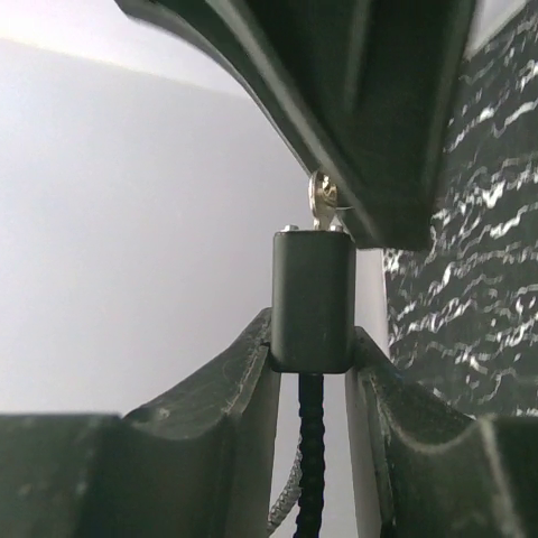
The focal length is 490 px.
the black block-shaped lock grasp width ... 0.017 m
the black block-shaped lock measured length ... 0.030 m
the black block-shaped lock observed depth ... 0.103 m
